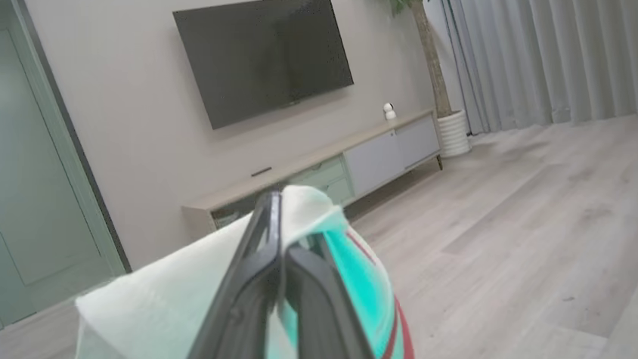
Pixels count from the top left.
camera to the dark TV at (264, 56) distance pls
Approx. 2.47 m.
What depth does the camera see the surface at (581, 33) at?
Approx. 3.07 m.
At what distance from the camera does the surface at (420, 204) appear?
Approx. 2.54 m.
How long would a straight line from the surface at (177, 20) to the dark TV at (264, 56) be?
Approx. 0.60 m.
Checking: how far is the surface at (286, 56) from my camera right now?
Approx. 2.59 m.
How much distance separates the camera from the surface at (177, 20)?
Approx. 2.11 m.
